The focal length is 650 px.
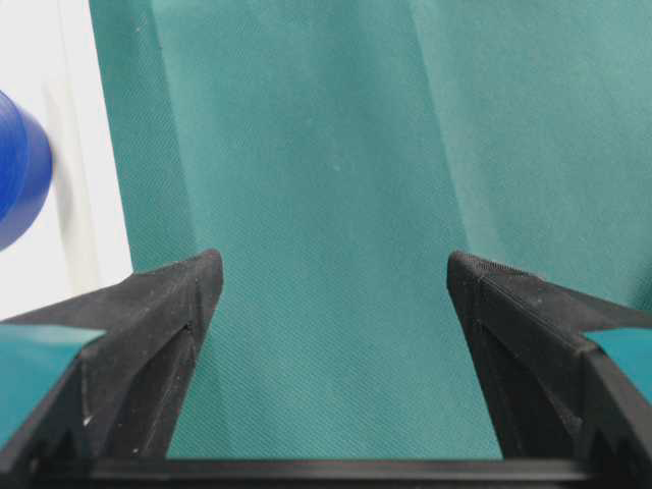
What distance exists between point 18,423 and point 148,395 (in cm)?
4.3

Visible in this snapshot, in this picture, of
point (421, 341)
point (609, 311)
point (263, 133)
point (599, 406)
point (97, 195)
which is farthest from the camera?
point (263, 133)

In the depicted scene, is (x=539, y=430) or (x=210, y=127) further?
(x=210, y=127)

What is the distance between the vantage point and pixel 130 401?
132mm

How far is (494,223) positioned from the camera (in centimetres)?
25.0

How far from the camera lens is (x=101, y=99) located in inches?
9.06

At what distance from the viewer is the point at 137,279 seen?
13.5 cm

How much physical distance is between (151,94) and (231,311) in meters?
0.10

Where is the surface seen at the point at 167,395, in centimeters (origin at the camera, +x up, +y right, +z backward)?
(-3.2, -3.0, -13.2)

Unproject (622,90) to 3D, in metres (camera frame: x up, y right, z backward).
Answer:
(0.059, 0.121, -0.254)

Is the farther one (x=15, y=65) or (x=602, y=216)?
(x=15, y=65)

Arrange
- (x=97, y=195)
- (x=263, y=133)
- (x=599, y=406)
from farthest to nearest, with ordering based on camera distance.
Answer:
(x=263, y=133) > (x=97, y=195) > (x=599, y=406)

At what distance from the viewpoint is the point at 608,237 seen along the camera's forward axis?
0.803ft

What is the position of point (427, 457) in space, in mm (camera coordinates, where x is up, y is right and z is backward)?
(-81, 42, -242)

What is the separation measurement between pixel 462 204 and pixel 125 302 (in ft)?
0.54

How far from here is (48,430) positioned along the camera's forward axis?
0.296ft

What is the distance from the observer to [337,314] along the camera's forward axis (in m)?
0.25

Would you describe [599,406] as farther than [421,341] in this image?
No

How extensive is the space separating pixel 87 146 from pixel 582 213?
0.605ft

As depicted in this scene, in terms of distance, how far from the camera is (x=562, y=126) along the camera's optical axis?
25.4 cm

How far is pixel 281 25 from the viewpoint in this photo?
0.897 ft

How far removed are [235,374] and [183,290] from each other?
0.12m

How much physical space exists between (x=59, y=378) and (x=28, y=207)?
7.33 inches
